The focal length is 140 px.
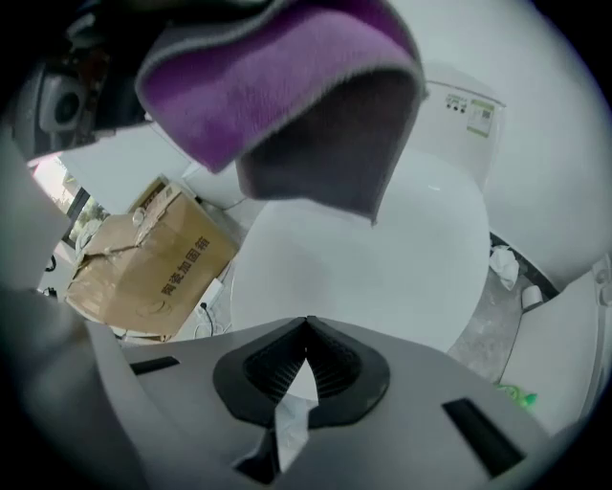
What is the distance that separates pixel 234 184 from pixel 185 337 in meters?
1.069

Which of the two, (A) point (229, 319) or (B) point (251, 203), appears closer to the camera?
(A) point (229, 319)

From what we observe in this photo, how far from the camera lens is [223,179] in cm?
90.4

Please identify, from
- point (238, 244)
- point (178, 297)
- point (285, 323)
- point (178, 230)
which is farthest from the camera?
point (238, 244)

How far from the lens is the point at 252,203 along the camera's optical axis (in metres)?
1.077

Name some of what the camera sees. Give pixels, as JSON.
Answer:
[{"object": "cloth", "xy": [286, 104]}]

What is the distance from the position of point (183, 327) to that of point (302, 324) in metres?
0.966

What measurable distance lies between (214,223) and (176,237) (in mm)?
205

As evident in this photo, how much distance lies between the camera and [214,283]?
703 millimetres

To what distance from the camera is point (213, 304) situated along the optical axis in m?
0.663

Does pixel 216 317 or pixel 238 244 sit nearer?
pixel 216 317

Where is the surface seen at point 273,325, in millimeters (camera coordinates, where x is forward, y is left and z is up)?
(94, 24, -56)

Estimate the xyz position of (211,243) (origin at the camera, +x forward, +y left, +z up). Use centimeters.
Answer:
(65.8, 48.4, 1.7)

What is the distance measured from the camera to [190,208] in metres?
0.520

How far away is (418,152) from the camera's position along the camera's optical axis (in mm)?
264

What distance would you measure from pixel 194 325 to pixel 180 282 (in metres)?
0.254

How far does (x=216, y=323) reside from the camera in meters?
0.600

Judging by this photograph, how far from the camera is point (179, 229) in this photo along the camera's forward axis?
0.504m
